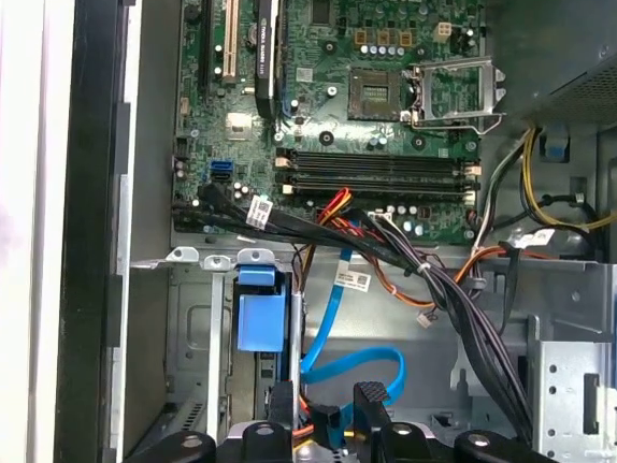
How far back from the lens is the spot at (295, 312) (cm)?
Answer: 21.1 cm
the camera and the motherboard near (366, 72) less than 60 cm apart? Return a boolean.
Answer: true
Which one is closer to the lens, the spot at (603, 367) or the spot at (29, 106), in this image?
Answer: the spot at (603, 367)
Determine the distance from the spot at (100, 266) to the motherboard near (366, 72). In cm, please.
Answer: 26.1 cm
